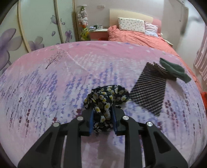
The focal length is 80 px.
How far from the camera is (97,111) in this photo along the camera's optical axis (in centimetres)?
9.2

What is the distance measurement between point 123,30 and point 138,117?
6.202ft

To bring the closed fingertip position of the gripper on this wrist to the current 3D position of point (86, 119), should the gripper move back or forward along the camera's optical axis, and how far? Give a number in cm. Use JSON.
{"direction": "back", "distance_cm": 5.4}

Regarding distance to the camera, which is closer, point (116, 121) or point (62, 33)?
point (116, 121)

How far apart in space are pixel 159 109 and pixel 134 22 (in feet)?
6.760

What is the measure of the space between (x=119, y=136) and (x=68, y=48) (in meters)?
0.366

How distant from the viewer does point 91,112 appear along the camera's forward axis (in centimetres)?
8.5

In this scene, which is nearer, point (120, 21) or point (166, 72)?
point (166, 72)

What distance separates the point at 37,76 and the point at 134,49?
37.6 cm

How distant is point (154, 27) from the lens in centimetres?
137.6

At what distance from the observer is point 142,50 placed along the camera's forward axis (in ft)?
0.942

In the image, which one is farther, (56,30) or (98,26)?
(98,26)

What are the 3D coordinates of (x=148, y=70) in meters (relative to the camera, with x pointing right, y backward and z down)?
(0.132, -0.202, -0.042)

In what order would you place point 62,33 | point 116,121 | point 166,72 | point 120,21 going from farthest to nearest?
point 120,21 > point 62,33 > point 166,72 > point 116,121

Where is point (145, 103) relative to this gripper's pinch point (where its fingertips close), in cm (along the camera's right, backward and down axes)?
(8.3, -0.8, 0.2)

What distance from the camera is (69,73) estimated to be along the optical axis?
7.70 inches

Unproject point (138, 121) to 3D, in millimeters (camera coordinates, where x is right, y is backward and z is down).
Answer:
(60, -117, 63)

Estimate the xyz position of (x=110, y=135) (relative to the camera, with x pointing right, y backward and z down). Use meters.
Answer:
(0.012, -0.105, 0.080)

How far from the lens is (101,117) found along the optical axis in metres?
0.088

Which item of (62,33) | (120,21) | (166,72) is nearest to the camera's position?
(166,72)

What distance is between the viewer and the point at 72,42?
1.140 ft

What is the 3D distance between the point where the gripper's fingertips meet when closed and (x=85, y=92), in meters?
0.049

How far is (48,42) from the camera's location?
861 mm

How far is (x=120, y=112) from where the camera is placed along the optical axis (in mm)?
87

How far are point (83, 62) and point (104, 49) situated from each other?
10.3 cm

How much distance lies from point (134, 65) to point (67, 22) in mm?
1811

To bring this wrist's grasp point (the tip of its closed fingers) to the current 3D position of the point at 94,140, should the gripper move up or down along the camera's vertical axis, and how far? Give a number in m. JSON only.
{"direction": "down", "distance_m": 0.051}
